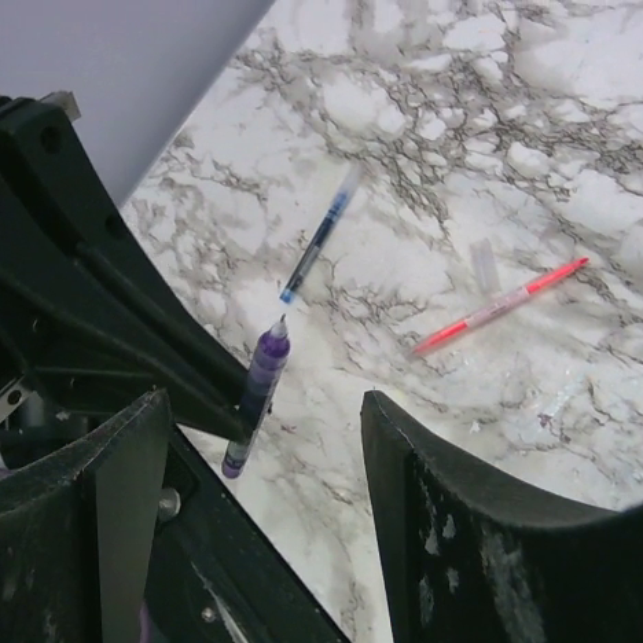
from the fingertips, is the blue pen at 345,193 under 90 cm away yes
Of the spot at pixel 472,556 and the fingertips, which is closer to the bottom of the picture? the spot at pixel 472,556
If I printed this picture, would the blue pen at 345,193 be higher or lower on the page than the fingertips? higher
